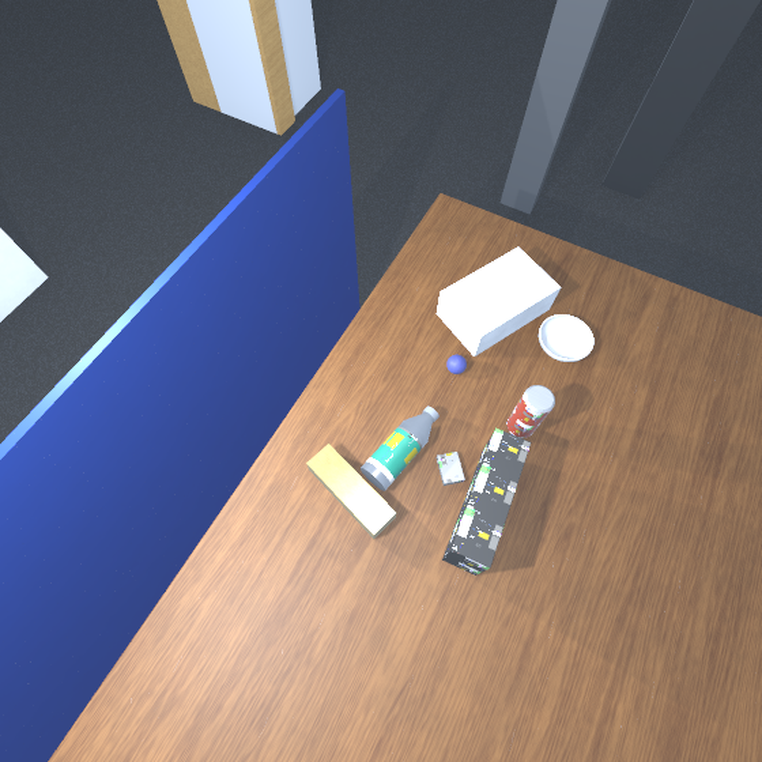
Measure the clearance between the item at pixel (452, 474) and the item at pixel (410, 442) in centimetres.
3.0
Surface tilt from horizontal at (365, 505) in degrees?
0
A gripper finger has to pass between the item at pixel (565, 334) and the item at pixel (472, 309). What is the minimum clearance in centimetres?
2.4
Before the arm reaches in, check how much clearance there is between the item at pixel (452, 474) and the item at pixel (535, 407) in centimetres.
11.4
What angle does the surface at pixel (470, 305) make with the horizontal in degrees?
0
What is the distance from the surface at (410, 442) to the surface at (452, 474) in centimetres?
10.0
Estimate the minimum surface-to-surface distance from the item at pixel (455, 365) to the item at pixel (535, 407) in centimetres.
12.7
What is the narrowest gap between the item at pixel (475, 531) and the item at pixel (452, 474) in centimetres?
1.2
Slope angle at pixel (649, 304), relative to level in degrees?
0
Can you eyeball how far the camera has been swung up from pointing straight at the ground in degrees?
27
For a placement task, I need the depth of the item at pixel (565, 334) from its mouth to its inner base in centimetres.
2.5
